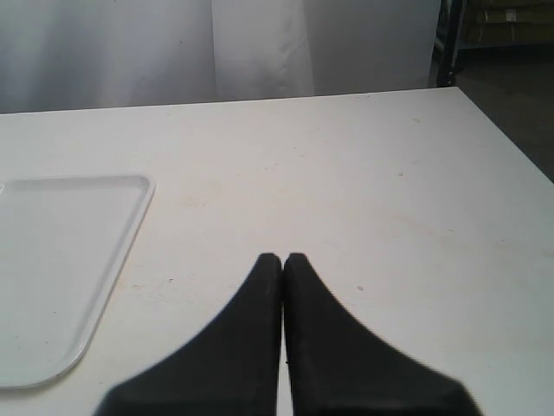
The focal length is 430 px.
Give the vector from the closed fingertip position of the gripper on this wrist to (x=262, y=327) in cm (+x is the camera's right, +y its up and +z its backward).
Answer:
(-0.4, 0.9, 4.2)

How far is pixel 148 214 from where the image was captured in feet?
1.479

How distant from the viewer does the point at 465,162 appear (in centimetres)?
51.5

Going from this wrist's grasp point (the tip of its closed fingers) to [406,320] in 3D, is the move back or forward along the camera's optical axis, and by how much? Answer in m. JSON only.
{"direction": "forward", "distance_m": 0.206}

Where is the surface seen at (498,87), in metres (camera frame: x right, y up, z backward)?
(1.352, 0.621, -2.629)

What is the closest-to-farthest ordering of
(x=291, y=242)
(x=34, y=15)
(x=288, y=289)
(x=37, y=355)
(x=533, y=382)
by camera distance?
(x=288, y=289) < (x=533, y=382) < (x=37, y=355) < (x=291, y=242) < (x=34, y=15)

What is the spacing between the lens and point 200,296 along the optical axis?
13.89 inches

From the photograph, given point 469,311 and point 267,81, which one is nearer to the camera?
point 469,311

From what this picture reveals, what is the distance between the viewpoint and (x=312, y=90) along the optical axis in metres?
0.859

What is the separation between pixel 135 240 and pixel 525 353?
1.108 ft

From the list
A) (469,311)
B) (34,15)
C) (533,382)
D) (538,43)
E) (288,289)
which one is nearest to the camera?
(288,289)

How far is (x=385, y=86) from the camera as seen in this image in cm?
88.2

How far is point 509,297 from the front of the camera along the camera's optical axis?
340 millimetres

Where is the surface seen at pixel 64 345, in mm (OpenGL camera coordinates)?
(-156, -114, -317)

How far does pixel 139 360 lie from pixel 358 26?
0.712 metres

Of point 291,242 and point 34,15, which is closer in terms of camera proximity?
point 291,242

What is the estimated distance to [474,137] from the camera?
56.6 centimetres

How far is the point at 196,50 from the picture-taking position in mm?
775

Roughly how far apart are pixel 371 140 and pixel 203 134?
0.770ft

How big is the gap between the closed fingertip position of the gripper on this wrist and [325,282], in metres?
0.248

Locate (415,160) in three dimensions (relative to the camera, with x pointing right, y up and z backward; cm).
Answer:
(17.0, 3.5, -52.3)

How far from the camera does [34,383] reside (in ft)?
0.944

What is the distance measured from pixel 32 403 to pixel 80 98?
64.3 centimetres

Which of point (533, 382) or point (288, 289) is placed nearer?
point (288, 289)

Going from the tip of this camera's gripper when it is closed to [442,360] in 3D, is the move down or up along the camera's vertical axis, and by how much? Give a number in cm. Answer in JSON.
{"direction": "down", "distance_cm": 8.4}

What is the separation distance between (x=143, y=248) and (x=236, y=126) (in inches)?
10.82

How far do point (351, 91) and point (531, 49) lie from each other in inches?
113.36
